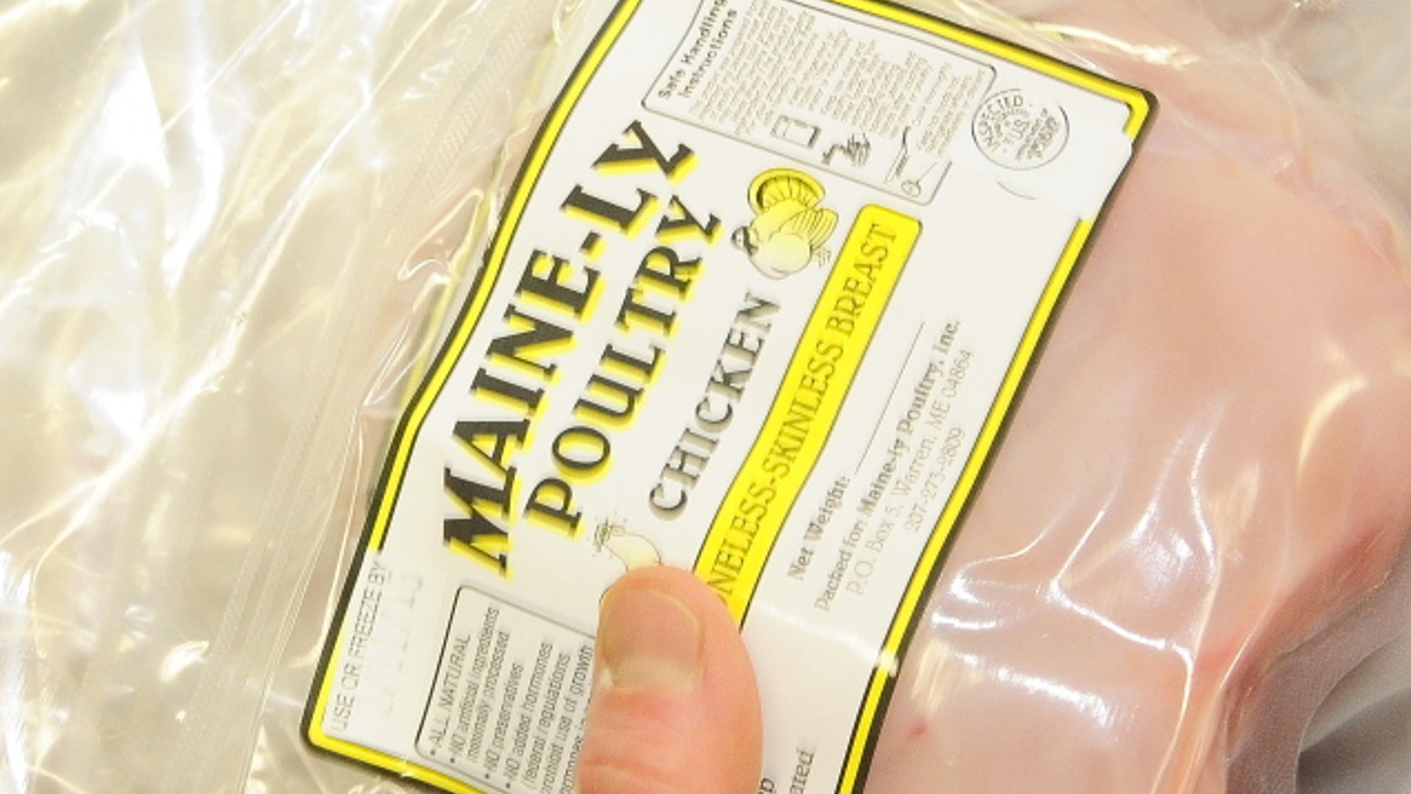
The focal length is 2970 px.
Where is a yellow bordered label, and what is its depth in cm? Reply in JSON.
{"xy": [768, 433], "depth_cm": 47.5}
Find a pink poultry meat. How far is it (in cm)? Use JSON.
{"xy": [1132, 597], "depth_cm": 47.3}
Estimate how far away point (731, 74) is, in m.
0.50
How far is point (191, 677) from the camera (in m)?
0.51
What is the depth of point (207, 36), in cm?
53.0
